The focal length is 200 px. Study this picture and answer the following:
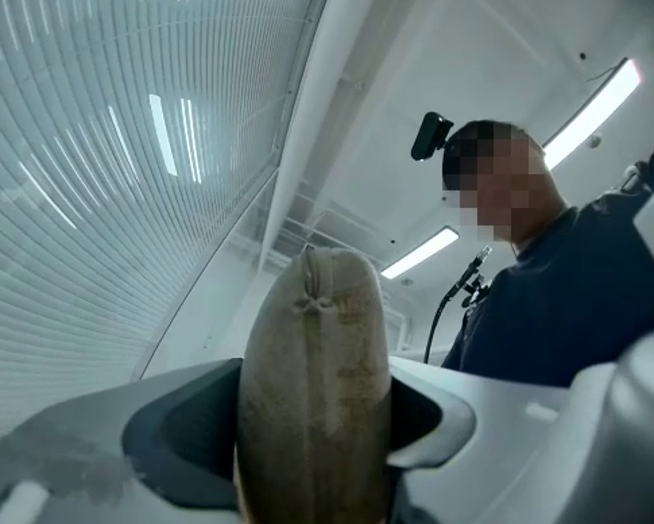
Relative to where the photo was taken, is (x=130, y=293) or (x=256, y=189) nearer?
(x=130, y=293)

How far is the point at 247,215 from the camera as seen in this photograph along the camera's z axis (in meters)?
1.238

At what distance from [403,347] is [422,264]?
1.473m

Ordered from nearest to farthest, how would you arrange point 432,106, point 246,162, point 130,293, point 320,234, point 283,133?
point 130,293 → point 246,162 → point 283,133 → point 432,106 → point 320,234

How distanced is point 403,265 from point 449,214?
3.009 feet

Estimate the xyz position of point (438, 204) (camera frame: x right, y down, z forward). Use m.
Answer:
(1.446, -0.717, 2.444)

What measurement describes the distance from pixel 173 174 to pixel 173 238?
0.752ft

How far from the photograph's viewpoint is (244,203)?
42.66 inches

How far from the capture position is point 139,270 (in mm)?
434

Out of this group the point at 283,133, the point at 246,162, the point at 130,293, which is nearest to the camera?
the point at 130,293

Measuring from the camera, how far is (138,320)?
50.2 cm

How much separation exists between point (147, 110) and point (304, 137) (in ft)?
5.153

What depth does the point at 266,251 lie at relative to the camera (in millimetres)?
2930

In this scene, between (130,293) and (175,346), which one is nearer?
(130,293)

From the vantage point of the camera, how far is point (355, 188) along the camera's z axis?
260.8 cm

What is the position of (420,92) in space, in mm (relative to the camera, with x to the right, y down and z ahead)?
(922, -1553, 1511)

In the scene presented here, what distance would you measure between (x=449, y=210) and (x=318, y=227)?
198.6 centimetres

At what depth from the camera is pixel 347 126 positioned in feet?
6.672

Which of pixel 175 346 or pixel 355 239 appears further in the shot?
pixel 355 239

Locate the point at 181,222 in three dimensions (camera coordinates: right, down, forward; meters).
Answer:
(-0.474, -0.131, 0.556)

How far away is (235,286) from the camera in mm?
1924

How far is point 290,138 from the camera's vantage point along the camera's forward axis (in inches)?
47.74

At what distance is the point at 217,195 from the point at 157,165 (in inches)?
15.37
